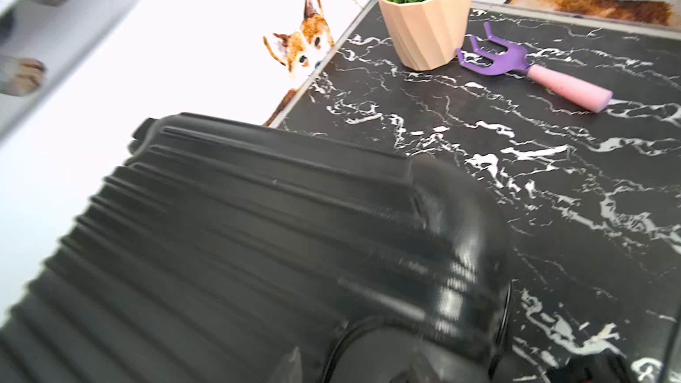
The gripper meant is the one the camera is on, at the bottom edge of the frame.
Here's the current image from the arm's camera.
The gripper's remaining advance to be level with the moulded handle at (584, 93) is 0.33 meters.
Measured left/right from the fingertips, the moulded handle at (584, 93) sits 0.29 meters right.
